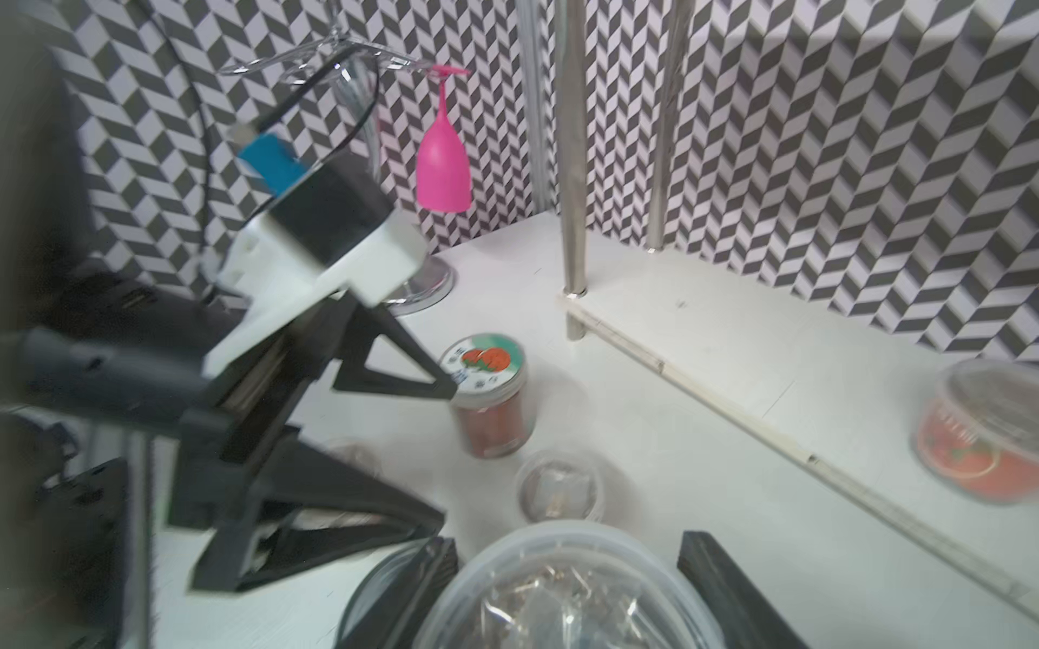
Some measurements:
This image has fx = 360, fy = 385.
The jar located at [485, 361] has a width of 67mm.
